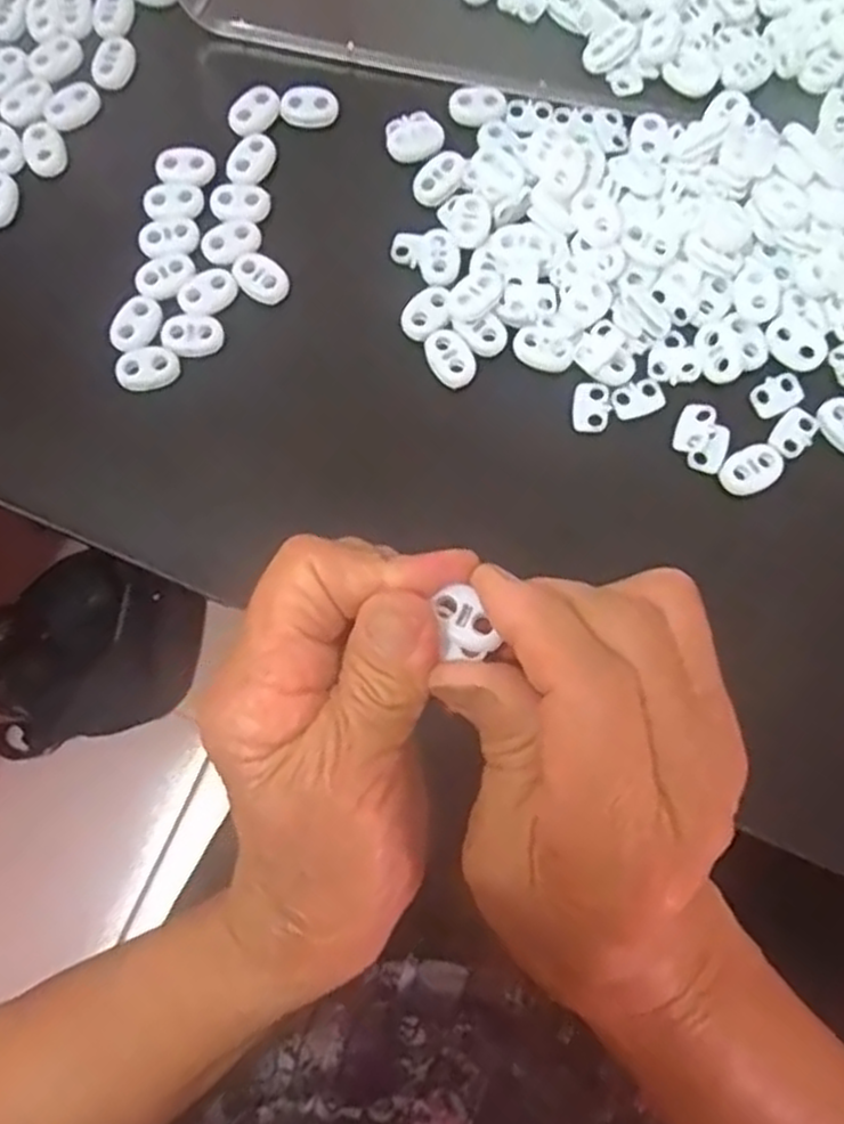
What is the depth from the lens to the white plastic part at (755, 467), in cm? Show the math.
Edge pixels: (721, 485), (782, 456)
Actual span parallel to the image plane ≈ 2.4 cm
Apparent span = √((782 - 721)² + (485 - 456)²) = 68 px
Focal length ≈ 830 px
Distance from the camera = focal length · actual span / apparent span = 830 · 2.4 / 68 = 29.3 cm
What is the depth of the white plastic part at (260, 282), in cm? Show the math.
Edge pixels: (237, 259), (284, 299)
Actual span parallel to the image plane ≈ 2.3 cm
Apparent span = √((284 - 237)² + (299 - 259)²) = 62 px
Distance from the camera = focal length · actual span / apparent span = 830 · 2.3 / 62 = 30.8 cm
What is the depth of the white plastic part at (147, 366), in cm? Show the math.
Edge pixels: (114, 369), (181, 369)
Actual span parallel to the image plane ≈ 2.4 cm
Apparent span = 181 - 114 = 67 px
Distance from the camera = focal length · actual span / apparent span = 830 · 2.4 / 67 = 29.7 cm
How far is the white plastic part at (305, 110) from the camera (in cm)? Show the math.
Edge pixels: (279, 107), (339, 107)
Actual span parallel to the image plane ≈ 2.3 cm
Apparent span = 339 - 279 = 60 px
Distance from the camera = focal length · actual span / apparent span = 830 · 2.3 / 60 = 31.8 cm
